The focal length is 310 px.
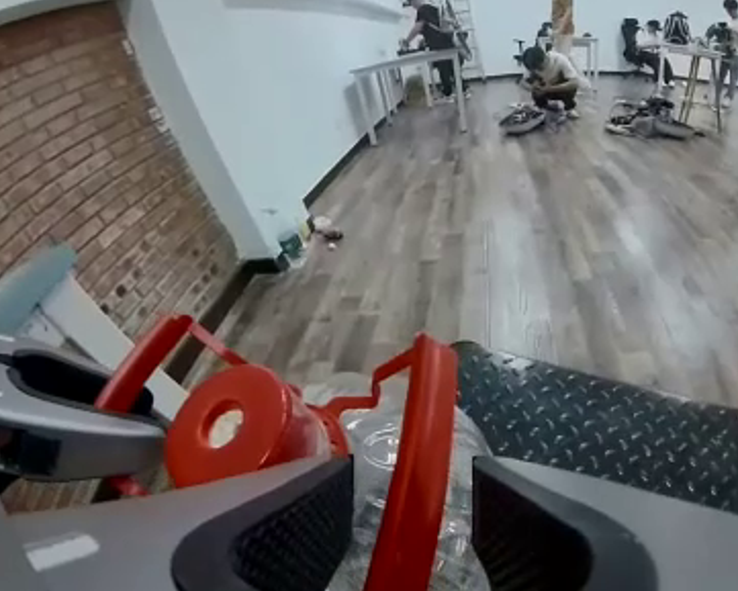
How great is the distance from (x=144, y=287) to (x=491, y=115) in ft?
10.836

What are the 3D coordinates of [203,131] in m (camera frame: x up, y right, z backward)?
(0.649, -0.668, -1.107)

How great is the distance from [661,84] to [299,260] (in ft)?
16.996

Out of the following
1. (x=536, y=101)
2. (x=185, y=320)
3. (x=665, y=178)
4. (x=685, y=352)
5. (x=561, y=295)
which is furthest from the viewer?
(x=536, y=101)

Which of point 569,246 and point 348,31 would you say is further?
point 348,31

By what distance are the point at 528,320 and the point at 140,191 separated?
1462mm

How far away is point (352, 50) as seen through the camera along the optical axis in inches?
108.74

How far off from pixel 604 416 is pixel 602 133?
2506 mm

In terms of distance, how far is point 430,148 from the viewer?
2.416 m

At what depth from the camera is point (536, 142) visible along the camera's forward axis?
200.8 cm

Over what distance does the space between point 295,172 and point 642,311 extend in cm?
201.4

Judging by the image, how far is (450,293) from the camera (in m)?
1.095

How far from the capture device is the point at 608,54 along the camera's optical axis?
11.855 ft

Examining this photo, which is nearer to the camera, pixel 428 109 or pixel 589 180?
pixel 589 180

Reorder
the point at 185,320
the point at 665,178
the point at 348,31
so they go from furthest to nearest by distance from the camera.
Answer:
the point at 348,31, the point at 665,178, the point at 185,320

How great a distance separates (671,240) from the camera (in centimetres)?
93.4

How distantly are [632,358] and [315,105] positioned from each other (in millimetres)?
2513

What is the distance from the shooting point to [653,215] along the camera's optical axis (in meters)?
1.071

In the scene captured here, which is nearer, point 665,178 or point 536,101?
point 665,178

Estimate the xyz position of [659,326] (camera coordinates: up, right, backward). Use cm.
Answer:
(-8.6, 89.3, -71.4)

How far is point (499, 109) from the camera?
3.007 meters

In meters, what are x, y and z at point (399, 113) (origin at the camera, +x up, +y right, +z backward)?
(2.509, 0.373, -3.928)

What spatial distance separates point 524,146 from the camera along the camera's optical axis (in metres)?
1.998
